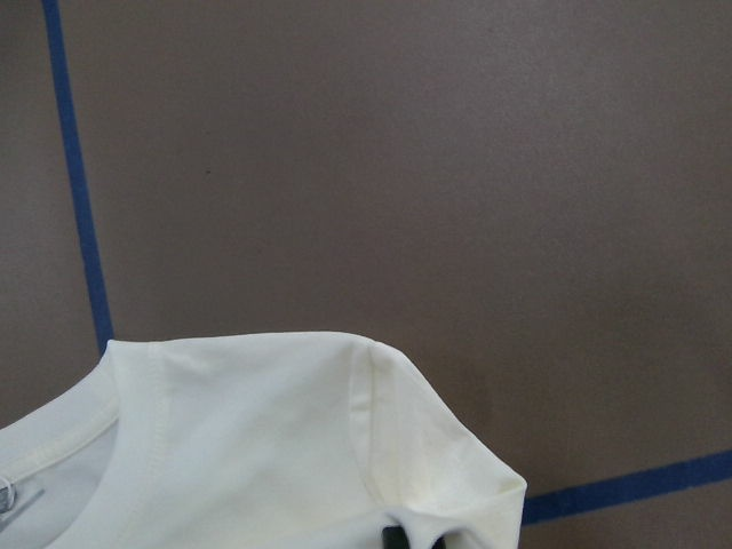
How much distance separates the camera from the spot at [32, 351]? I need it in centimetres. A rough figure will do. Somewhere near 28 centimetres.
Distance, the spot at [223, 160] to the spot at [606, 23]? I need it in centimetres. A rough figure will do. ~19 centimetres
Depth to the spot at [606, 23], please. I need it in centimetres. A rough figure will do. Roughly 23 centimetres.
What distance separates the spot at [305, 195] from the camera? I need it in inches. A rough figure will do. About 10 inches.
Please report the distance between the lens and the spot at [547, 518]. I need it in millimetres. I'd say 208 millimetres.
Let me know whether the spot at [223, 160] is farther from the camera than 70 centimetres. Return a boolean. False
